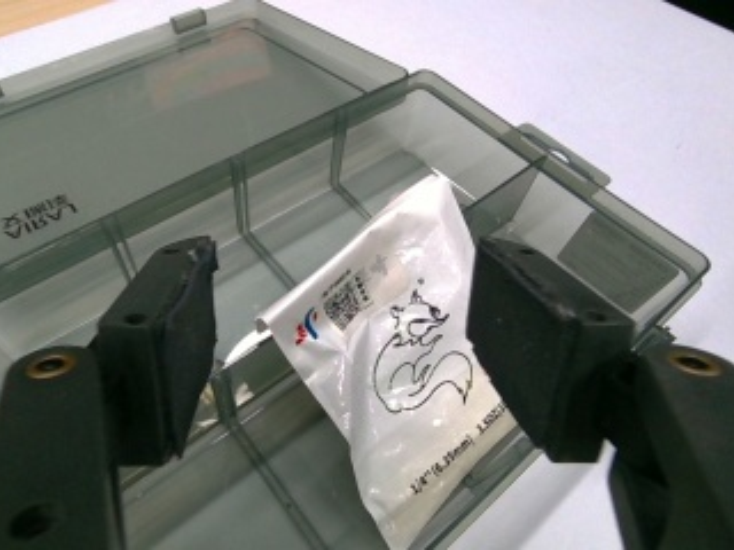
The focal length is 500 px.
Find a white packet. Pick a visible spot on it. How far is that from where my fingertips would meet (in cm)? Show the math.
Where the fingertips would meet: pixel (356, 283), depth ≈ 11.2 cm
White packet: pixel (368, 326), depth ≈ 14.3 cm
Ahead = object depth − fingertip depth = 14.3 − 11.2 = 3.1 cm
Right of the fingertips ≈ 0.6 cm
Down from the fingertips ≈ 1.3 cm
Straight-line distance = √(ahead² + right² + down²) = √(3.1² + 0.6² + 1.3²) = 3.4 cm
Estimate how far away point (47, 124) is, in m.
0.228
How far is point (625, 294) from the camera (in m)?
0.184
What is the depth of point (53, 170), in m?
0.214
